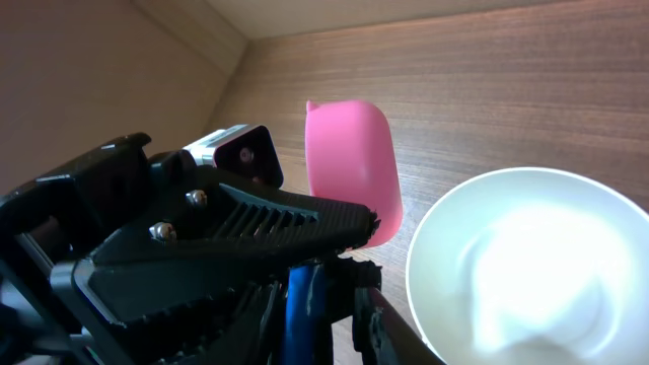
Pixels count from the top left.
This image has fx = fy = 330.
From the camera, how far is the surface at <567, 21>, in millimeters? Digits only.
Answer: 374
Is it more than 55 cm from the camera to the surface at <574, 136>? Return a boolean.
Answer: false
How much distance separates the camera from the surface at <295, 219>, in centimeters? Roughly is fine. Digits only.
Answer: 11
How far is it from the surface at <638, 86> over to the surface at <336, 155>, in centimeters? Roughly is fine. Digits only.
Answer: 36
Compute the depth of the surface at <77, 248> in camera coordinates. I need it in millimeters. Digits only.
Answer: 103
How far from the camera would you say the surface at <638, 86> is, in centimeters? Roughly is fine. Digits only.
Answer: 31
